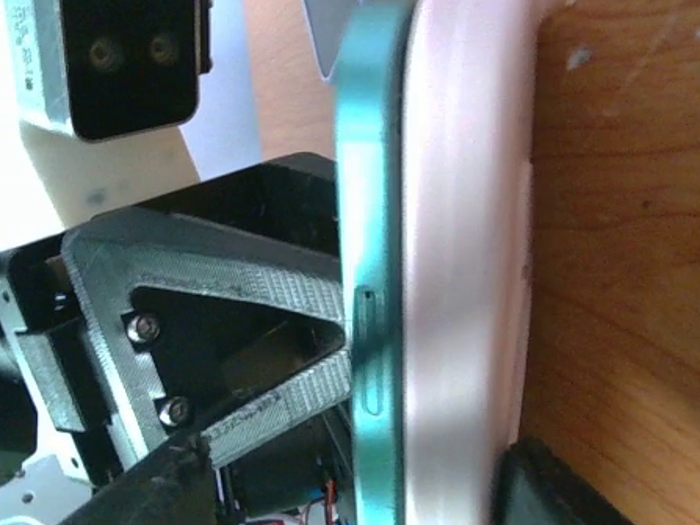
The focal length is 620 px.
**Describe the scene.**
A phone-like object with a shiny teal edge stands on its side against a pale pink object, with a wood-grain surface to the right. To the left is a black and grey mechanical part with a triangular opening, screws and some wires. A metallic device with a black face is at the top left.

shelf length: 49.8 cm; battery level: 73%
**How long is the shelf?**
49.8 cm

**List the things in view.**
Teal-edged phone-like object, pale pink object, black and grey mechanical part, screws, wires, metallic device with black face, wood-grain surface

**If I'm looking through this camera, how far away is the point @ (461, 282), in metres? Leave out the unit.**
0.072

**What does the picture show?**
A close view of a teal-edged, phone-like object beside a pale pink one, with robot-like hardware and a wood-grain surface around them.

